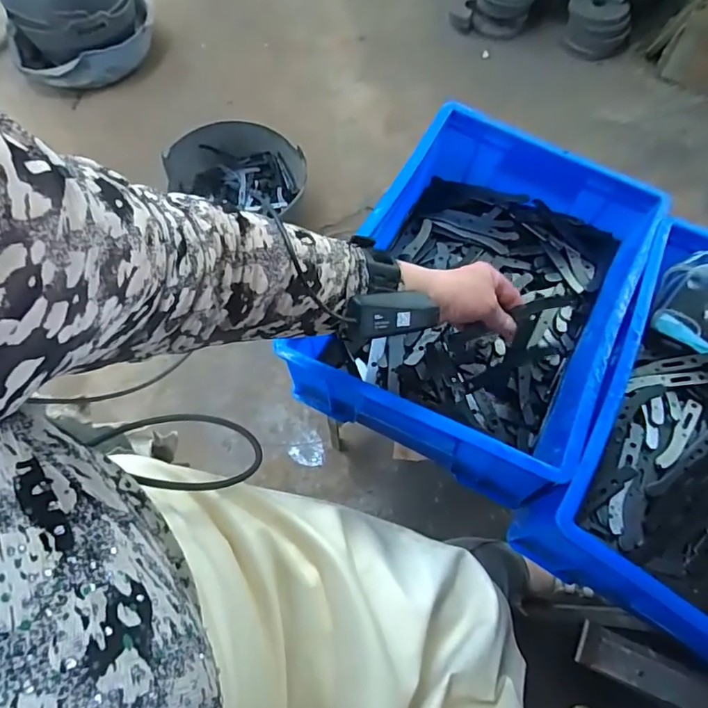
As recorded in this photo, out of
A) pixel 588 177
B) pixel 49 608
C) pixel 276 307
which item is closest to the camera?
pixel 49 608

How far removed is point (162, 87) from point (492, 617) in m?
1.990

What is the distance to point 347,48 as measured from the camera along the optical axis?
1909mm

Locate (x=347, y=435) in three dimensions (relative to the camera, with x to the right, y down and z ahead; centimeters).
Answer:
(-1.6, 19.9, 124.1)

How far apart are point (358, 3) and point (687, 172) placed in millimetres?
1394

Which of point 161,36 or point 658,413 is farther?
point 161,36

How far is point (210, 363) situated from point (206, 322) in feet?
3.452

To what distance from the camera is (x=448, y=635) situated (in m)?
0.501

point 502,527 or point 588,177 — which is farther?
point 502,527

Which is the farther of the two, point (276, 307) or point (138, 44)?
point (138, 44)

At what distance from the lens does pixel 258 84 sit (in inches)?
73.26

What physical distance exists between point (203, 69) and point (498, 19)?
3.803 feet

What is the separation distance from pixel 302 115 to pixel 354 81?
233 mm

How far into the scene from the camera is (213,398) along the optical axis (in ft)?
4.279

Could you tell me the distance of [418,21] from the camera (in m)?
2.034

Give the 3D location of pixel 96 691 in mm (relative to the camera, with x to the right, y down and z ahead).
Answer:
(-72, 94, 140)

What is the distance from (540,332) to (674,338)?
160 mm

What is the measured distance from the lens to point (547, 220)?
68.7 cm

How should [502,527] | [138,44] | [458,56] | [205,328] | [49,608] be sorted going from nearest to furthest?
[49,608] < [205,328] < [502,527] < [138,44] < [458,56]

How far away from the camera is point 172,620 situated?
0.581 ft

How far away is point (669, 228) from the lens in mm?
587

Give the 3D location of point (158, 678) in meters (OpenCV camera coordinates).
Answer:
(-0.061, 0.101, 0.157)

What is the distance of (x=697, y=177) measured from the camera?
1.686 meters
